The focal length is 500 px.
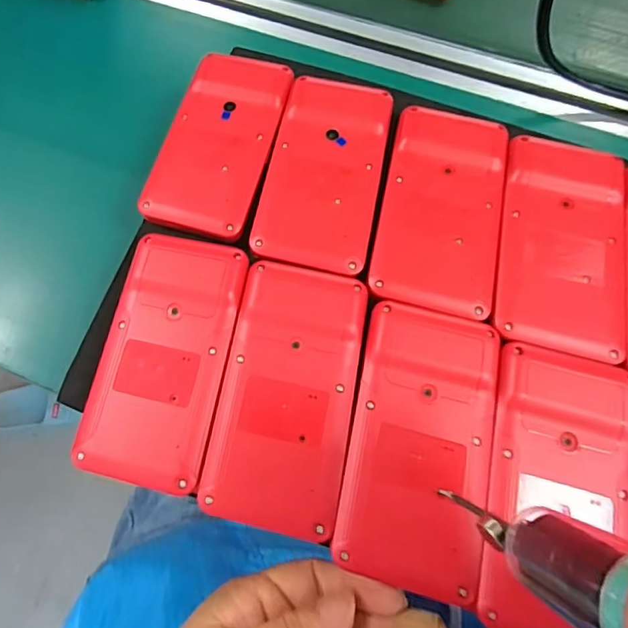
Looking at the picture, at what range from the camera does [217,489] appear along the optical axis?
9.24 inches

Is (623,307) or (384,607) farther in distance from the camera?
(623,307)

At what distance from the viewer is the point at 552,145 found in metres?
0.291

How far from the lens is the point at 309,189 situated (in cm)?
27.2

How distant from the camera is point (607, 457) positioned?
0.846 feet

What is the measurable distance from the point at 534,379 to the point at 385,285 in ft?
0.259

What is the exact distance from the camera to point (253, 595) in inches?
9.42

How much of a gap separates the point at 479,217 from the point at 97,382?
216 millimetres

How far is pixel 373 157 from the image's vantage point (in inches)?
11.05

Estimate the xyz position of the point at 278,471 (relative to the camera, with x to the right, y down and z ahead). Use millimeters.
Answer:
(-18, 68, 238)

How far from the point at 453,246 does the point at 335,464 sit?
12.5 cm

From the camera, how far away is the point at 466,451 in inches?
9.84

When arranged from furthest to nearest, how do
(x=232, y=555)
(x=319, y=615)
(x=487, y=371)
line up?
(x=232, y=555)
(x=487, y=371)
(x=319, y=615)

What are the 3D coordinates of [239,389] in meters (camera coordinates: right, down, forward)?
(-0.038, 0.034, 0.244)

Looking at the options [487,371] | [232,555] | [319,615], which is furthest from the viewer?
[232,555]

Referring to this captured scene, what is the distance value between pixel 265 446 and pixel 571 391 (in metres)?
0.144

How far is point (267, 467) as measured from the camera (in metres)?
0.238

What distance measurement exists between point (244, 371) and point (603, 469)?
6.47 inches

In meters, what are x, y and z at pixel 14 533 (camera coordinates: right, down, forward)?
(-0.595, 0.423, 0.981)

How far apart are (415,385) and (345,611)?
3.87 inches

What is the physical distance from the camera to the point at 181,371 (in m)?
0.244

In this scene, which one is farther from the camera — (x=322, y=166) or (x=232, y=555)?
(x=232, y=555)

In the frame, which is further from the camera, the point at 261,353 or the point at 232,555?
the point at 232,555
